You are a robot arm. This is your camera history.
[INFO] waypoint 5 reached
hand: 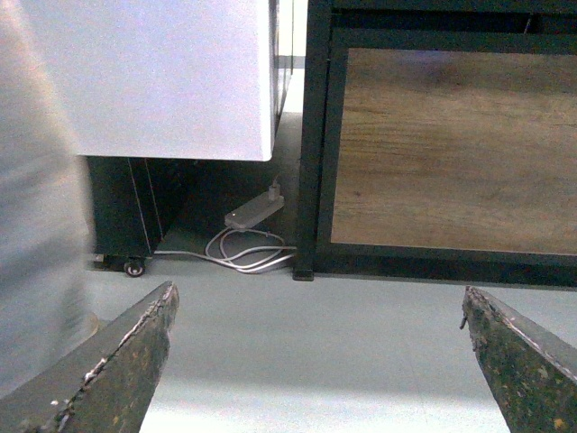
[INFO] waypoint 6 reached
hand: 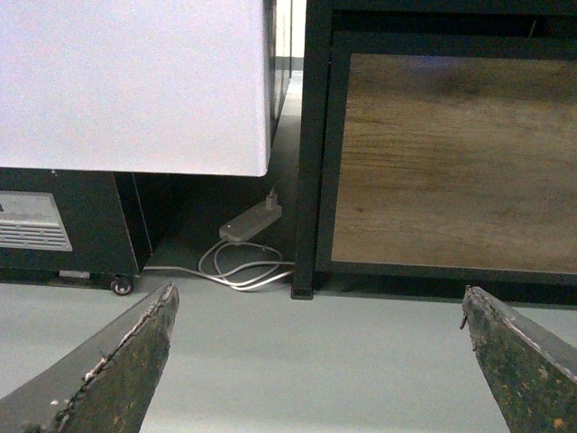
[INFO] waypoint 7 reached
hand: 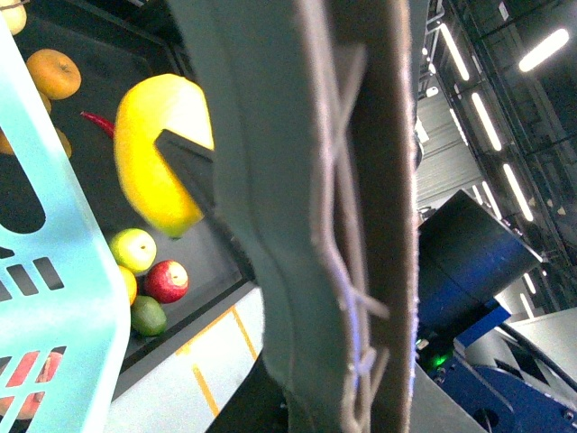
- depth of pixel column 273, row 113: 73 mm.
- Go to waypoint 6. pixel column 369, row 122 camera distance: 634 mm.
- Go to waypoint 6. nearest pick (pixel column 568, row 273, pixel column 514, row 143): Pixel column 514, row 143.
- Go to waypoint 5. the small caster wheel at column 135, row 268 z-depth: 894 mm.
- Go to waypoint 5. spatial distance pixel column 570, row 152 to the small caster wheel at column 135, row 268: 985 mm.
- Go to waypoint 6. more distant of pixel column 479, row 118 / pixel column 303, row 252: Pixel column 303, row 252.
